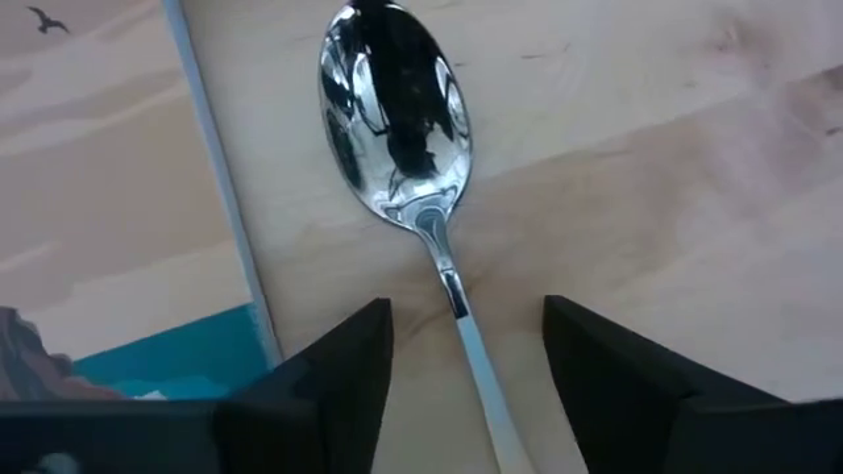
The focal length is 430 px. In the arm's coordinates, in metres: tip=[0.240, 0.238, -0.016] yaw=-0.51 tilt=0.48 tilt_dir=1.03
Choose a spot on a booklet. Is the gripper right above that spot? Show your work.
Booklet: at (107, 198)
Going straight down, the gripper lands at: (465, 315)
Gap right in the image ≈ -0.090 m
Gap up in the image ≈ 0.030 m
Image right, in the arm's axes = (cos(yaw), sin(yaw)) = (cos(-0.51), sin(-0.51)) = (0.873, -0.488)
Image up, in the arm's axes = (-sin(yaw), cos(yaw)) = (0.488, 0.873)
Move = gap right × image right + gap up × image up = -0.090 × (0.873, -0.488) + 0.030 × (0.488, 0.873) = (-0.064, 0.070) m
Target = tip + move = (0.240, 0.238) + (-0.064, 0.070) = (0.176, 0.308) m
Length of the move = √((-0.064)² + 0.070²) = 0.095 m
Lined up (within 0.02 m)? 0.095 ≥ 0.02, so no
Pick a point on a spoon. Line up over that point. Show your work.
Spoon: at (394, 119)
Going straight down, the gripper lands at: (465, 315)
Gap right in the image ≈ -0.017 m
Gap up in the image ≈ 0.045 m
Image right, in the arm's axes = (cos(yaw), sin(yaw)) = (cos(-0.51), sin(-0.51)) = (0.873, -0.488)
Image up, in the arm's axes = (-sin(yaw), cos(yaw)) = (0.488, 0.873)
Move = gap right × image right + gap up × image up = -0.017 × (0.873, -0.488) + 0.045 × (0.488, 0.873) = (0.007, 0.048) m
Target = tip + move = (0.240, 0.238) + (0.007, 0.048) = (0.247, 0.286) m
Length of the move = √(0.007² + 0.048²) = 0.049 m
Lined up before moving (within 0.02 m)? 0.049 ≥ 0.02, so no
